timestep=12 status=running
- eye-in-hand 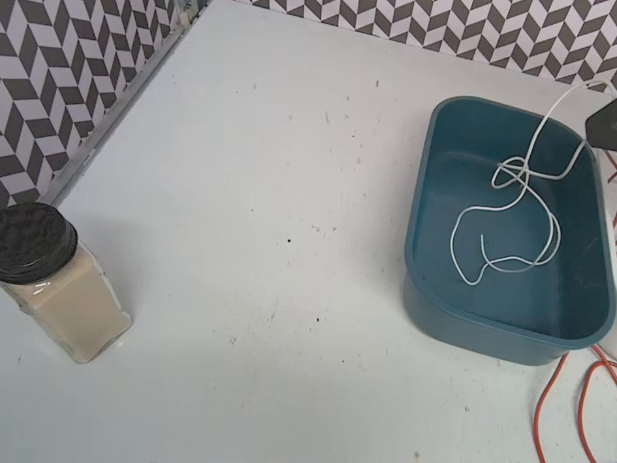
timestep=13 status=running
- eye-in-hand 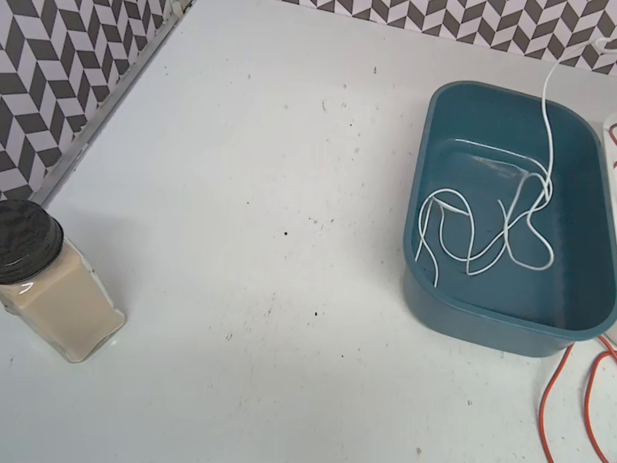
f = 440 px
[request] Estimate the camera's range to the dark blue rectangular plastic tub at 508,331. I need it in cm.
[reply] 30.3 centimeters
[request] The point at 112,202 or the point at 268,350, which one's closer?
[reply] The point at 268,350
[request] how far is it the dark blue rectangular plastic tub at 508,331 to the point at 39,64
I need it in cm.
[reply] 48.7 centimeters
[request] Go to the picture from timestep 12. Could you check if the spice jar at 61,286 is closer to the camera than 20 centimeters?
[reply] No
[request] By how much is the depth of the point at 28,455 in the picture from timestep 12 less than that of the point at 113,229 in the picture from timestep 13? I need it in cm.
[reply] 9.5 centimeters
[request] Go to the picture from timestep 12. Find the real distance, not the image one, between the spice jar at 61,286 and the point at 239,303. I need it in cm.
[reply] 12.8 centimeters
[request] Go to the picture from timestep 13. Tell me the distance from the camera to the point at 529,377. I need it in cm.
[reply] 32.9 centimeters
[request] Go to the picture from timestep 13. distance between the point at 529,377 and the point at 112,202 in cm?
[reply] 38.4 centimeters
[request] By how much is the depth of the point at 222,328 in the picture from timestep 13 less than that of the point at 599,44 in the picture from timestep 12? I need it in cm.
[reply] 23.3 centimeters
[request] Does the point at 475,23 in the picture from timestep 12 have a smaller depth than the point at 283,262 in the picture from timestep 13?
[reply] No
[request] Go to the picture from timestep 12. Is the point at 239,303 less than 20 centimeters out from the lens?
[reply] No
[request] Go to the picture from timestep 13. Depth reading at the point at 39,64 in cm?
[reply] 46.2 centimeters
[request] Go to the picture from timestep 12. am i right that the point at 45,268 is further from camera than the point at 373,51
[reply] No
